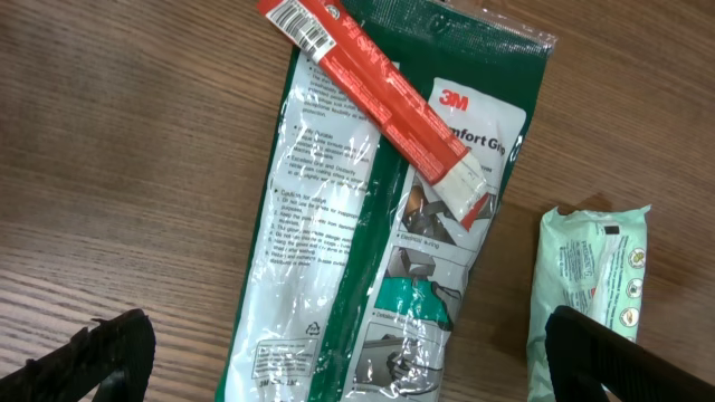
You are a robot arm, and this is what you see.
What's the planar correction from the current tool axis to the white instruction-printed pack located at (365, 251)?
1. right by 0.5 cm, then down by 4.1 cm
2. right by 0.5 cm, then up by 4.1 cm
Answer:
1. right by 0.5 cm, then down by 4.1 cm
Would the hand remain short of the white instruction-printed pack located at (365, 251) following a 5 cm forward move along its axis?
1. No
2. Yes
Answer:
2. Yes
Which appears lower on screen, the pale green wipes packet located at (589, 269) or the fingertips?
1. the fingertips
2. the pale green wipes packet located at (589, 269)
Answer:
1. the fingertips
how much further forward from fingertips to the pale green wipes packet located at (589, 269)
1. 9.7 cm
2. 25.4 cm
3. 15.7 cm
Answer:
1. 9.7 cm
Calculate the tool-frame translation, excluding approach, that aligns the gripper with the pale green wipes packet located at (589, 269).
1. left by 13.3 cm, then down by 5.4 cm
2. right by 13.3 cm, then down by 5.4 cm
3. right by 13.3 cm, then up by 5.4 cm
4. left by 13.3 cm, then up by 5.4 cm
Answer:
2. right by 13.3 cm, then down by 5.4 cm
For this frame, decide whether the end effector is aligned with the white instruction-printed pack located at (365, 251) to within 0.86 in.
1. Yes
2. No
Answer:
2. No
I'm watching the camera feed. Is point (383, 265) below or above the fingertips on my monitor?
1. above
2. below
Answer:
1. above
